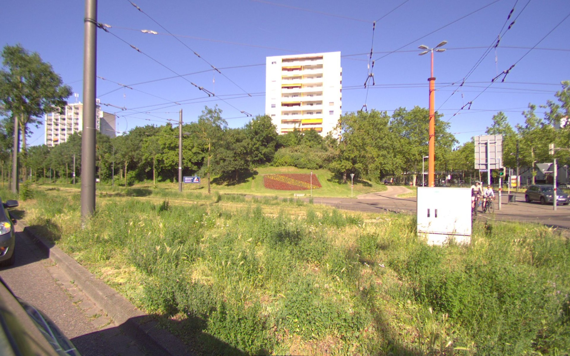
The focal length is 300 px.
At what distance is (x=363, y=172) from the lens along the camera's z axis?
49.8m

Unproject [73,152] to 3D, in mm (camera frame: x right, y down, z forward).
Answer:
(-36229, -4218, 51767)

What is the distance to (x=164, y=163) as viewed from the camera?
5221cm

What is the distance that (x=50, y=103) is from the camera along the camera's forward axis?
1582 cm

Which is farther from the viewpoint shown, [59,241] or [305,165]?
[305,165]

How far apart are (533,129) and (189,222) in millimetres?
55204

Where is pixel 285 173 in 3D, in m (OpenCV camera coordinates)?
(0.93, -0.63, 52.36)

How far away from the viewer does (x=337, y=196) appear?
36760 mm

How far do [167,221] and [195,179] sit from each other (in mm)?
39935

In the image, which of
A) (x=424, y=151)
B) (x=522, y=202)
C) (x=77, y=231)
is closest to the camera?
(x=77, y=231)

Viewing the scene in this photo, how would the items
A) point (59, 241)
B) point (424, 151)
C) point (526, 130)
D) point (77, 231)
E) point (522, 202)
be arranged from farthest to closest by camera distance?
point (424, 151)
point (526, 130)
point (522, 202)
point (77, 231)
point (59, 241)

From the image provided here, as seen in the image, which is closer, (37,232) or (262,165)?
(37,232)

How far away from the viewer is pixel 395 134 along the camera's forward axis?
228 feet

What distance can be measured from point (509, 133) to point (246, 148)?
1854 inches

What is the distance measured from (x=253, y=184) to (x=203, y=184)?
33.3 ft

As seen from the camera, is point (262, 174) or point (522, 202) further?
point (262, 174)

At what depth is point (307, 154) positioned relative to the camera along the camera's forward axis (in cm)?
5520

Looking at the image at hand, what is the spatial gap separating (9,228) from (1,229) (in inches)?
4.7

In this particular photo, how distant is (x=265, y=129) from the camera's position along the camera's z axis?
5295 cm

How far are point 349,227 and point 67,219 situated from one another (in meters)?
8.47

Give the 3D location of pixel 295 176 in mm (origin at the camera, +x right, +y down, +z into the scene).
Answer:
(2482, -161, 50595)

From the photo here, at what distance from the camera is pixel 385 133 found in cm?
7383

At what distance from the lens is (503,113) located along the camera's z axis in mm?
53869
